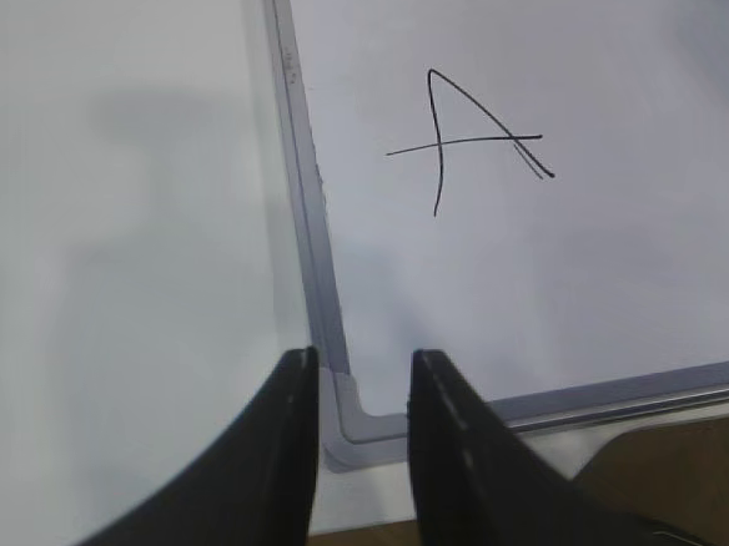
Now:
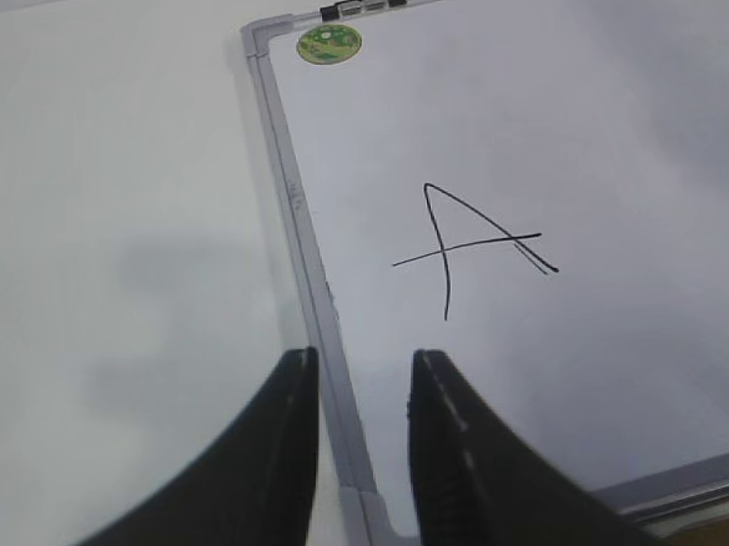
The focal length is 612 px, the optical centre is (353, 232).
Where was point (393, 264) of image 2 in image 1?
[388, 154]
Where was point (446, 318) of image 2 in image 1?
[435, 214]
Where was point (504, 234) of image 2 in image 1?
[505, 133]
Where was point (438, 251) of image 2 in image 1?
[435, 144]
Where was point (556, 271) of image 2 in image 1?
[552, 176]
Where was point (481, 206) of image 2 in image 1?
[484, 100]
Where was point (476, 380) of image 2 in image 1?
[457, 278]
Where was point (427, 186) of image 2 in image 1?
[431, 72]
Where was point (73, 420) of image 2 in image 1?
[52, 281]
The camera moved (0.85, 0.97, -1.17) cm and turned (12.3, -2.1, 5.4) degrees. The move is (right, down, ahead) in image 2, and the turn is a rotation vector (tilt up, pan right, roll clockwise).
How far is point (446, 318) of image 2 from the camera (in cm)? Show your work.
In image 1: (435, 214)
Lens distortion: small
Corrected for the turn = (435, 214) rotated by (-12.3, 2.1, -5.4) degrees = (464, 338)
Parallax in y = 338 − 318 = 20 px
Pixels from centre = 338 − 232 = 106 px
Depth = (focal length × move down − pixels from centre × move ahead) / parallax = (612 × 0.97 − 106 × (-1.17)) / 20 = (593.64 − (-124.02)) / 20 = 717.66 / 20 = 35.9 cm
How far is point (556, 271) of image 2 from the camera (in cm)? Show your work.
In image 1: (552, 176)
Lens distortion: small
Corrected for the turn = (552, 176) rotated by (-12.3, 2.1, -5.4) degrees = (577, 288)
Parallax in x = 577 − 556 = 21 px
Pixels from centre = 577 − 353 = 224 px
Depth = (focal length × move right − pixels from centre × move ahead) / parallax = (612 × 0.85 − 224 × (-1.17)) / 21 = (520.2 − (-262.08)) / 21 = 782.28 / 21 = 37.3 cm
